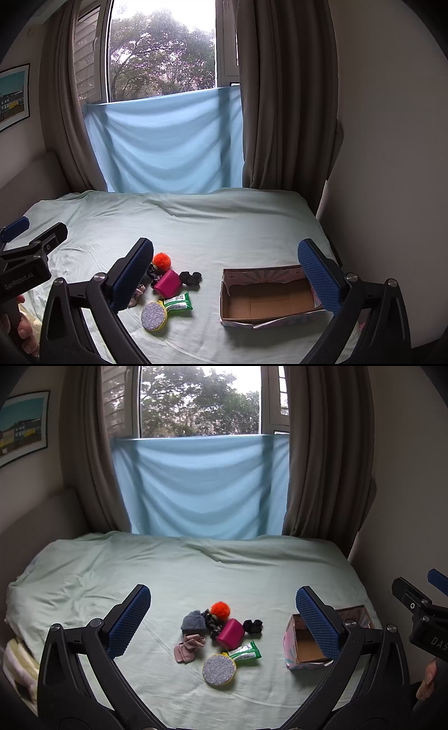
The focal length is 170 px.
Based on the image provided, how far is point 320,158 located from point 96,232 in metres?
1.37

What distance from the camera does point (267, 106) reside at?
29.69 inches

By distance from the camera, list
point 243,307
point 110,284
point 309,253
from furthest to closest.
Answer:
point 243,307 → point 309,253 → point 110,284

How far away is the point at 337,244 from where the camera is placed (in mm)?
778

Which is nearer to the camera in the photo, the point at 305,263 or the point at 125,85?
the point at 305,263

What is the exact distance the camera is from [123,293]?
0.07 metres

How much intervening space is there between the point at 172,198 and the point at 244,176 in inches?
17.34

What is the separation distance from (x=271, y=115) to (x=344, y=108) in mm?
419

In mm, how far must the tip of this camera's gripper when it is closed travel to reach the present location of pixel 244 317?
460

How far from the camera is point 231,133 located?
1073mm

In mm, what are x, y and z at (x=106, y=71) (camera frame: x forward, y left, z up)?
(810, 883, 899)

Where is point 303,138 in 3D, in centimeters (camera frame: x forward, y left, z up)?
(90.0, -46.3, 31.2)

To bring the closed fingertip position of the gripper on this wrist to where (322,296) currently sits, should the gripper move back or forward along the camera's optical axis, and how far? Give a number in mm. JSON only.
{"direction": "back", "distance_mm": 56}

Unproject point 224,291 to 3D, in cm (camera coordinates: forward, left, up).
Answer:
(45.0, 0.1, -29.3)

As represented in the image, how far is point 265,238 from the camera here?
71.8 centimetres

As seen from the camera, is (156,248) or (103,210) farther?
(103,210)

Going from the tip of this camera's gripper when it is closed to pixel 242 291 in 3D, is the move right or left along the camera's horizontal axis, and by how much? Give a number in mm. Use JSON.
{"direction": "right", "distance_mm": 58}

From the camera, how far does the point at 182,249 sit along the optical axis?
2.252ft

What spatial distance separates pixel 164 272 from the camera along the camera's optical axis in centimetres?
56.8

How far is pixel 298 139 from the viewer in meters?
0.92

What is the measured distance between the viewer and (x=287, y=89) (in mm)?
762

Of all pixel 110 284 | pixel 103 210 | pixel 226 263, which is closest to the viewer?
pixel 110 284

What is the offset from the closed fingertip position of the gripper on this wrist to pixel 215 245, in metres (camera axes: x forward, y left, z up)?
(0.571, 0.038, -0.190)

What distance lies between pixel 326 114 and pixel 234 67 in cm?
60.6

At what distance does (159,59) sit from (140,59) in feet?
0.49

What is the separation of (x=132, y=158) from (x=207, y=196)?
71.4cm
